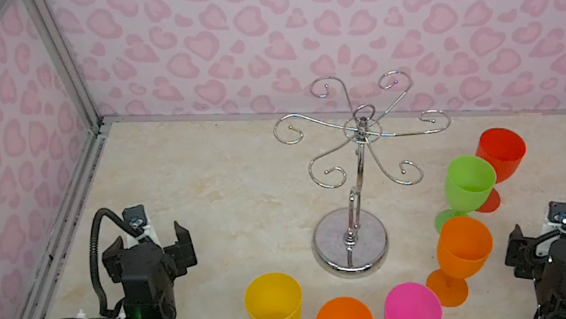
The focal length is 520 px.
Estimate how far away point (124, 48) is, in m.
1.12
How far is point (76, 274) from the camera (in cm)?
101.5
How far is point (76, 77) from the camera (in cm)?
115.3
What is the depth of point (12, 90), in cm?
97.0
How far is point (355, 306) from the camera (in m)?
0.76
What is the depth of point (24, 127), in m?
1.00
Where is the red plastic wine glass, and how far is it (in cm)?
(505, 148), 95.7 cm
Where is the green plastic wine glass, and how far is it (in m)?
(471, 180), 0.968 m
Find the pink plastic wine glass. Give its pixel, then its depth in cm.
(412, 317), 78.5 cm
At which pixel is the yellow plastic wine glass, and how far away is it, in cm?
(275, 302), 82.6 cm
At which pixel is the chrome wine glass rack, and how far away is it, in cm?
(352, 241), 99.8 cm
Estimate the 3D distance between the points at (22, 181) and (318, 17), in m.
0.66
